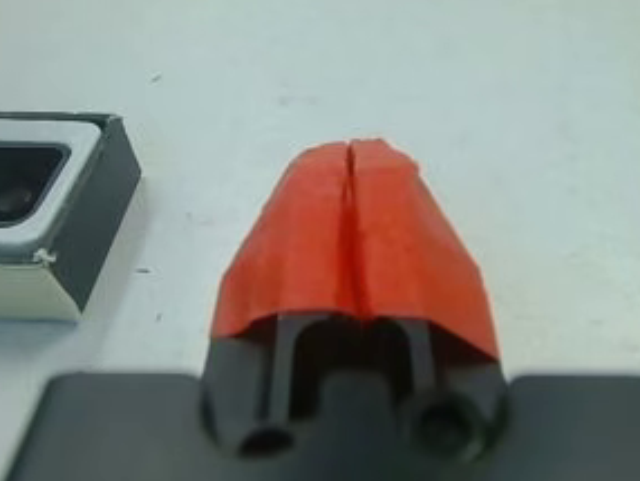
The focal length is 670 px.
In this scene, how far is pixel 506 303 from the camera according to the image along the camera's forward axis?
142 mm

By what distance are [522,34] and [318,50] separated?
0.208 ft

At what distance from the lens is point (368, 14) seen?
8.62 inches

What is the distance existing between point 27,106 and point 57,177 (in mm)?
65

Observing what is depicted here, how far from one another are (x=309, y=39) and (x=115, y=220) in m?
0.090

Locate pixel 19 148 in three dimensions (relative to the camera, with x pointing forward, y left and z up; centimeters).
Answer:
(16.0, 7.1, 2.2)

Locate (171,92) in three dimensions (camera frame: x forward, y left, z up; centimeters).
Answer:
(20.2, 4.5, 4.5)

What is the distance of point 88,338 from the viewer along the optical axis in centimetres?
14.7

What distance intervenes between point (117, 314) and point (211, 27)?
114 millimetres

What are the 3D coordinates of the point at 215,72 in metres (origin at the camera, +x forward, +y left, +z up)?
(0.206, 0.032, 0.052)

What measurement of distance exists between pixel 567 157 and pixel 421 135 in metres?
0.038

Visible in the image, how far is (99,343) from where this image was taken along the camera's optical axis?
14.7cm

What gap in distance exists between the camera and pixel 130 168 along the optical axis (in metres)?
0.173

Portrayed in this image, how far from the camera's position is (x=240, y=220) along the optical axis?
0.542ft

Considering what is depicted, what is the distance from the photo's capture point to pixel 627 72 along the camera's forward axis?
0.186 m

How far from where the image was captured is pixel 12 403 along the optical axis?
0.456ft

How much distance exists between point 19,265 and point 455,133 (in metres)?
0.110

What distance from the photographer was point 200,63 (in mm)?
210
